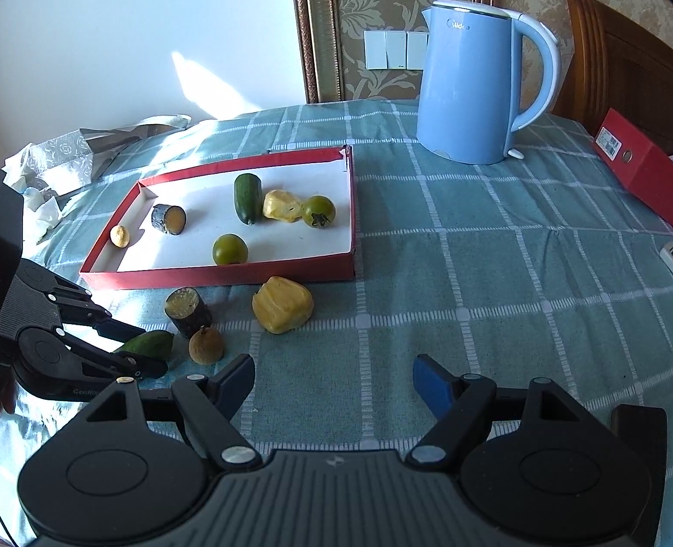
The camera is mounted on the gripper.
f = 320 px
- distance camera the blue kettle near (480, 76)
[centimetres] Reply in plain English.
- Its depth is about 32.9 cm.
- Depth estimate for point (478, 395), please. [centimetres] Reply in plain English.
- 7.8 cm or so.
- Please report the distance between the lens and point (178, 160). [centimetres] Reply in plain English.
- Around 48.1 cm.
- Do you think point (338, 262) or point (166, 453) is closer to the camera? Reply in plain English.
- Point (166, 453) is closer.
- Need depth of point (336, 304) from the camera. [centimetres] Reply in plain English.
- Roughly 28.2 cm from the viewpoint.
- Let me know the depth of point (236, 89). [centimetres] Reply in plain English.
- The depth is 68.0 cm.
